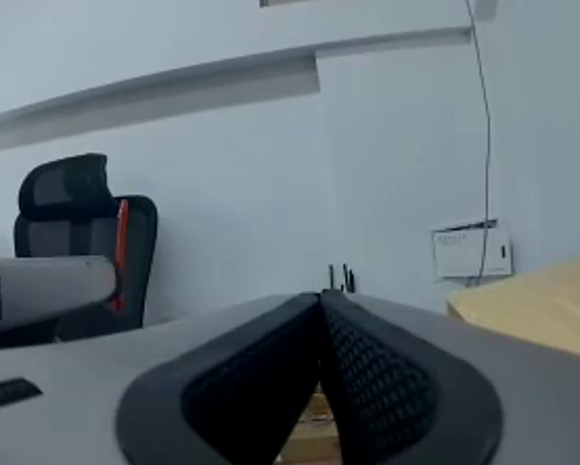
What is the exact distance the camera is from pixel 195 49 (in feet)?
3.543

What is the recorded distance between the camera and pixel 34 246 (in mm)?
885

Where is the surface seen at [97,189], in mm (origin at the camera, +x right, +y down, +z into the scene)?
(-515, -90, 793)

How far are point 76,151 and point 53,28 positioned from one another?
24.29 inches

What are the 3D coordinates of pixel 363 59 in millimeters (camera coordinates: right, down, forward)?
(279, -653, 1066)

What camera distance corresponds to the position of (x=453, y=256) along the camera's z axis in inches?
45.52

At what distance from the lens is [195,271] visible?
1410 mm

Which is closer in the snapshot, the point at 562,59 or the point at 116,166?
the point at 562,59

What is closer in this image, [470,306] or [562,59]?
[470,306]

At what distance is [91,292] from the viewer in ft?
0.517

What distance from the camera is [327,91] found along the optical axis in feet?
3.641

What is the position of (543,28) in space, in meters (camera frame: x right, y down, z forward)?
(0.811, -0.596, 0.674)

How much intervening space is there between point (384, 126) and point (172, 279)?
1.111 metres

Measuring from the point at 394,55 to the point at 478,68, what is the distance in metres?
0.360

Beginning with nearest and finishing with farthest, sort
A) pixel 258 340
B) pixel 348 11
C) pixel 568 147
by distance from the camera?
pixel 258 340 → pixel 568 147 → pixel 348 11

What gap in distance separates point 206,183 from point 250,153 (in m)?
0.227

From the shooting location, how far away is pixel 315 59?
3.830 feet

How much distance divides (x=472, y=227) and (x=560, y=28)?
0.781 meters

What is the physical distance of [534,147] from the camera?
3.027 ft

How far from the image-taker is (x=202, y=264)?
140.1cm

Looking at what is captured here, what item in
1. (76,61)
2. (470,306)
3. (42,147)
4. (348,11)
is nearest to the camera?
(470,306)

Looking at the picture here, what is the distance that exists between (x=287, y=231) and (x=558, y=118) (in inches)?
42.43

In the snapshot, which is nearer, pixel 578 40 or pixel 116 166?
pixel 578 40
